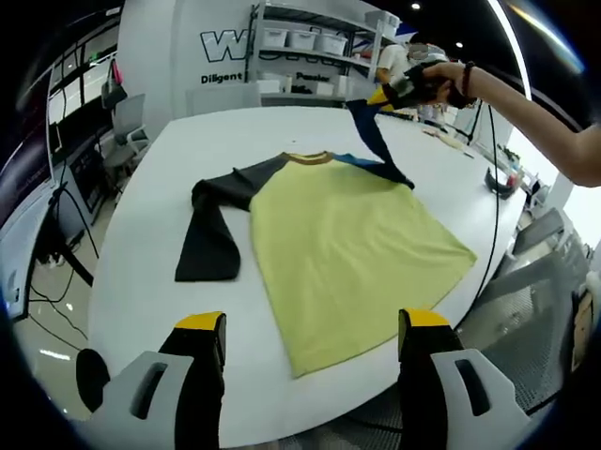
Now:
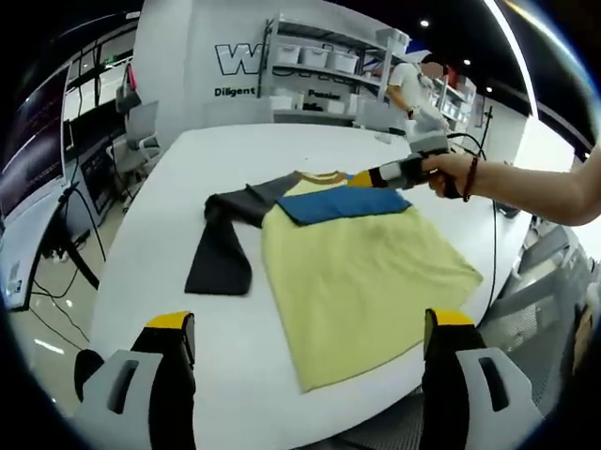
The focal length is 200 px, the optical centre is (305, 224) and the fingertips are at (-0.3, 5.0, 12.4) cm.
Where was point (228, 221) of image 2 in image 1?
[216, 207]
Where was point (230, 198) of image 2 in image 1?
[217, 183]
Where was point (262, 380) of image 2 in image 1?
[253, 366]
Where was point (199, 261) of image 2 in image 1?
[188, 249]
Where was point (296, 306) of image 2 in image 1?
[285, 288]
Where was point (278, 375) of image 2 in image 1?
[269, 361]
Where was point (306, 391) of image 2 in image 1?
[298, 377]
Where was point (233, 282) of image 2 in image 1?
[222, 267]
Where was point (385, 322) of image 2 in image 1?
[376, 303]
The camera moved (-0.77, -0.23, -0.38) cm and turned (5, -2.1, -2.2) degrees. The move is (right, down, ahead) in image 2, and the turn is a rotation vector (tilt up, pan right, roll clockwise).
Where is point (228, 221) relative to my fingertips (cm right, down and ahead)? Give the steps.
Match in image 1: (216, 207)
Lens distortion: small
Without the rotation = (216, 207) rotated by (-5, 2.1, 2.2) degrees = (225, 221)
Parallax in x = 225 - 228 = -3 px, too small to triangulate
Estimated depth ≈ 31.4 cm
Right of the camera ≈ -12.7 cm
Down from the camera ≈ -0.5 cm
From the fingertips = (right, down, depth) - fingertips = (-12.7, -0.5, 31.4) - (-0.3, 5.0, 12.4) = (-12.4, -5.5, 19.0) cm
Between the fingers? no
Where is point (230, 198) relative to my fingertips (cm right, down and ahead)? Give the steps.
Match in image 1: (217, 183)
Lens distortion: small
Without the rotation = (217, 183) rotated by (-5, 2.1, 2.2) degrees = (228, 198)
Parallax in x = 228 - 230 = -2 px, too small to triangulate
Estimated depth ≈ 33.0 cm
Right of the camera ≈ -13.0 cm
Down from the camera ≈ -4.7 cm
From the fingertips = (right, down, depth) - fingertips = (-13.0, -4.7, 33.0) - (-0.3, 5.0, 12.4) = (-12.7, -9.7, 20.6) cm
Between the fingers? no
